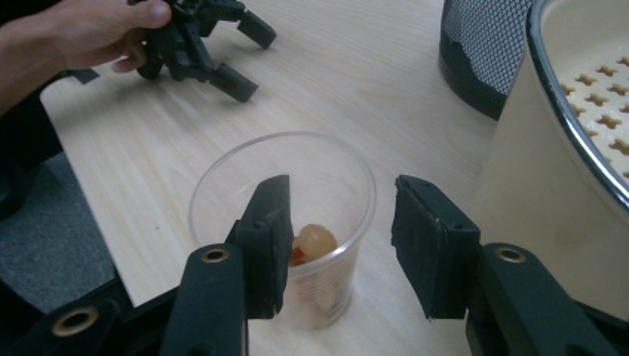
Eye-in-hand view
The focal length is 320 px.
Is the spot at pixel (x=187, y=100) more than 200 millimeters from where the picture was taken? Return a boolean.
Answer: True
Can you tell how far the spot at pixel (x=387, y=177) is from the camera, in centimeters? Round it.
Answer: Around 25 centimeters.
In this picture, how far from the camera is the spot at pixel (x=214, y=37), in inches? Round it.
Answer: Around 16 inches.
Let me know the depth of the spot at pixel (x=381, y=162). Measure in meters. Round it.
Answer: Around 0.26 meters.
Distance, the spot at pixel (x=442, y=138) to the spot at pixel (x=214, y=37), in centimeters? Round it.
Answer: Around 31 centimeters.
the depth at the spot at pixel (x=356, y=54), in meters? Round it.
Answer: Around 0.36 meters.
